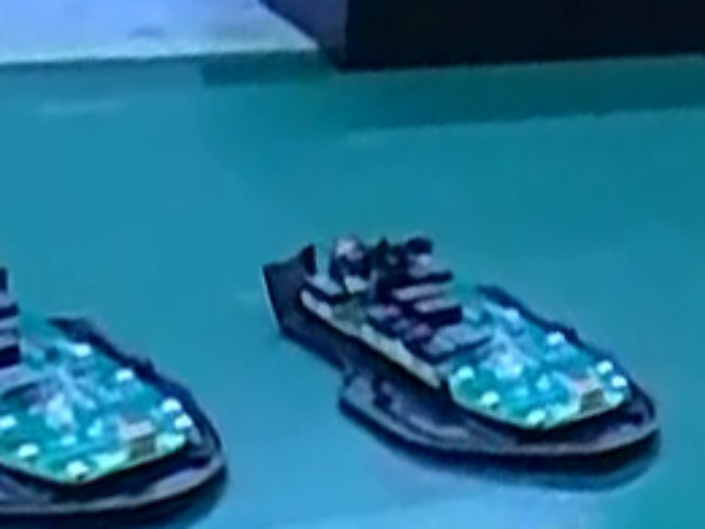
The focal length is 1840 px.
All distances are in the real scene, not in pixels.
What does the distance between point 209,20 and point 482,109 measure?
13.2 centimetres

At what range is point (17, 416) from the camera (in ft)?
1.371

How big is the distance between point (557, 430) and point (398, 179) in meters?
0.243

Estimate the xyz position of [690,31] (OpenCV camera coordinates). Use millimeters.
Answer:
(142, -98, 765)

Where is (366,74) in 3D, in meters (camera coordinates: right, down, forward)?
(0.005, -0.073, 0.706)

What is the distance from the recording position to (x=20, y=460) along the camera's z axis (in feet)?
1.329

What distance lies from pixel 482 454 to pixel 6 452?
10.6cm

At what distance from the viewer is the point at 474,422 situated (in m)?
0.435

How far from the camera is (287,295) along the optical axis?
1.614 ft

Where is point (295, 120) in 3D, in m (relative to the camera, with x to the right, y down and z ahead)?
(-0.020, -0.053, 0.673)

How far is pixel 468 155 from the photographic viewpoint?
678 mm

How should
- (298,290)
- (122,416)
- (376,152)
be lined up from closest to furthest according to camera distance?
1. (122,416)
2. (298,290)
3. (376,152)

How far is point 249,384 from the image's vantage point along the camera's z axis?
0.475 metres

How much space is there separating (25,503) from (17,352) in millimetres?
61

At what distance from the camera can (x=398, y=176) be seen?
0.664 meters

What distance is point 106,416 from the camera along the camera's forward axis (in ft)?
1.385

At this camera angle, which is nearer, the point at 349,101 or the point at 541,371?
the point at 541,371

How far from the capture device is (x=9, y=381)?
1.421 ft

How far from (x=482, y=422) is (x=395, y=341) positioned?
0.037 meters

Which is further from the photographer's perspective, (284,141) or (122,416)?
(284,141)

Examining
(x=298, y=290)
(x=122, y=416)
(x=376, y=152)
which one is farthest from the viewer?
(x=376, y=152)

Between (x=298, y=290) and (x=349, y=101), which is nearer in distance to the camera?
(x=298, y=290)

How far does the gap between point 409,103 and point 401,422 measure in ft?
0.835
